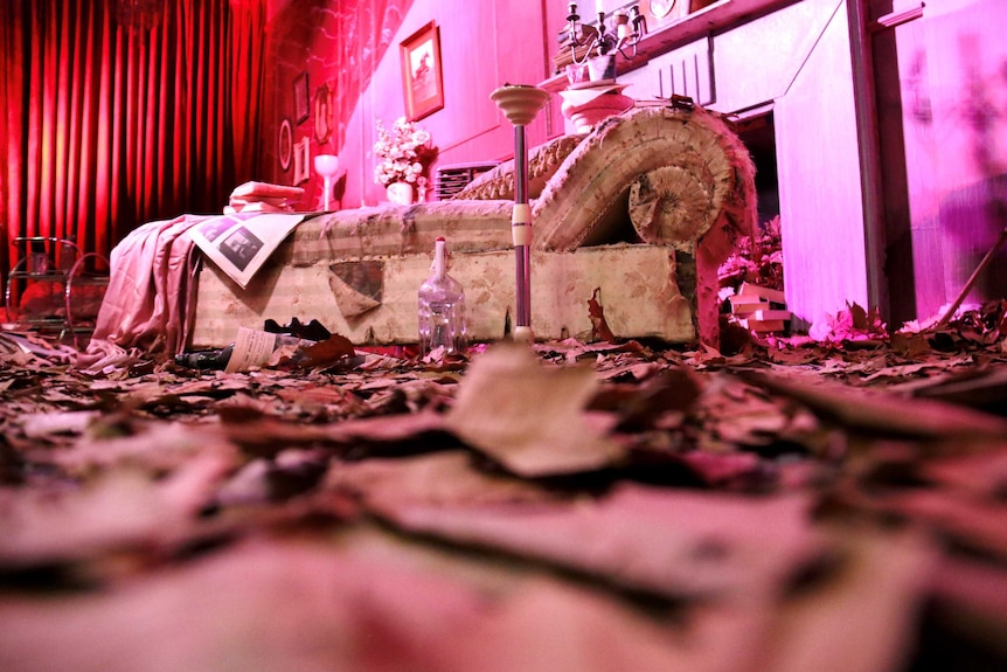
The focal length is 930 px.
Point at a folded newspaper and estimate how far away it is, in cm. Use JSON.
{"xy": [243, 241], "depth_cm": 257.0}
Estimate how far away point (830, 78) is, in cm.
305.3
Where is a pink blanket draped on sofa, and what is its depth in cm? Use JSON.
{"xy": [147, 291], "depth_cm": 270.9}
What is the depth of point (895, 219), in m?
3.00
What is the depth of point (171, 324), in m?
2.64
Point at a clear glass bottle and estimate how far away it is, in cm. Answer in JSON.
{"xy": [442, 307], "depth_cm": 224.5}
